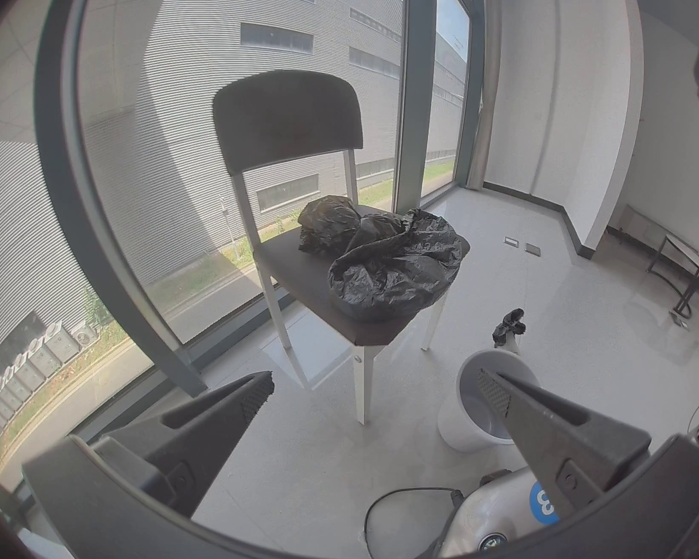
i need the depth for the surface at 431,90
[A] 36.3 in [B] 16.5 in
[A]

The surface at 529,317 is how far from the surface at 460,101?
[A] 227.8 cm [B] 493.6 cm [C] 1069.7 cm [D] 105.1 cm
[A]

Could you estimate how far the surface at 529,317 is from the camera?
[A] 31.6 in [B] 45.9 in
[A]

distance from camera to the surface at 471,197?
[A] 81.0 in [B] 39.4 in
[A]

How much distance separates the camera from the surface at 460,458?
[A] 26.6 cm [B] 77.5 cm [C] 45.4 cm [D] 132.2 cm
[C]

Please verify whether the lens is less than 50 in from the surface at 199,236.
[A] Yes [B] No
[A]

